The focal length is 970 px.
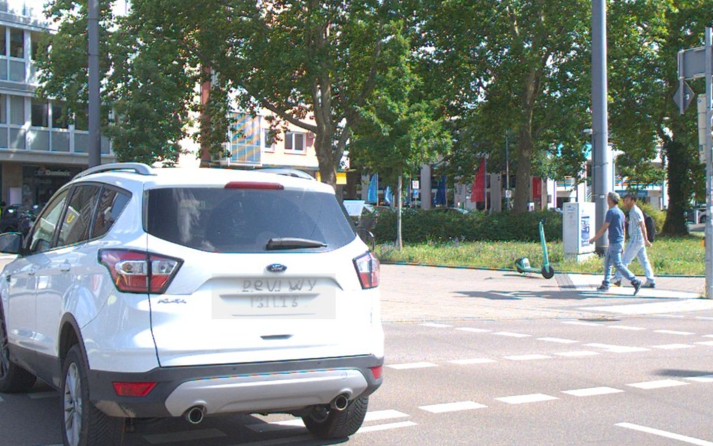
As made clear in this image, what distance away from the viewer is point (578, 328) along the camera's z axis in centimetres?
1229

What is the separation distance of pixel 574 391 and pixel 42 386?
420cm

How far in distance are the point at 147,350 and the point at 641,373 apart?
537 centimetres

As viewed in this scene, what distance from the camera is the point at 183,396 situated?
477 cm

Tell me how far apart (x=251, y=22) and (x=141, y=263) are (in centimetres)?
4011

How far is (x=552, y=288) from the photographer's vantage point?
17597mm

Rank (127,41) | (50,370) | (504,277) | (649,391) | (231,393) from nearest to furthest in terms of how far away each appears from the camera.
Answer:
(231,393) → (50,370) → (649,391) → (504,277) → (127,41)

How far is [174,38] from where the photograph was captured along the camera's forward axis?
37.3 metres

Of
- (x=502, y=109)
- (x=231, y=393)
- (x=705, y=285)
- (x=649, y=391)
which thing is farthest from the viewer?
(x=502, y=109)

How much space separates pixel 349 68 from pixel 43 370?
37.3m

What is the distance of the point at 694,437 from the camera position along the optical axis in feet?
20.1

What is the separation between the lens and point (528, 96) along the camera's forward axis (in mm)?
39673

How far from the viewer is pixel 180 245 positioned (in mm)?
4922

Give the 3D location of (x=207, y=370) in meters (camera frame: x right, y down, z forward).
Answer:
(-0.73, 0.69, 4.82)

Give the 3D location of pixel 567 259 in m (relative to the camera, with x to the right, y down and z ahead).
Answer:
(4.67, 0.77, 21.53)

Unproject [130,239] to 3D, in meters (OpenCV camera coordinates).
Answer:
(-1.19, 0.08, 5.15)

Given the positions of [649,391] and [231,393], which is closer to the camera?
[231,393]

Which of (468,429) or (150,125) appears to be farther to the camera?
(150,125)

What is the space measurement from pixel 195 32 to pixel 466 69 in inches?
505

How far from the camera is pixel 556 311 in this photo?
14648mm

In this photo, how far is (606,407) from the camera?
282 inches

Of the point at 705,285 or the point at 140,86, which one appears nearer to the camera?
the point at 705,285

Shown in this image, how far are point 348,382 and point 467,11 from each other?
31.9m
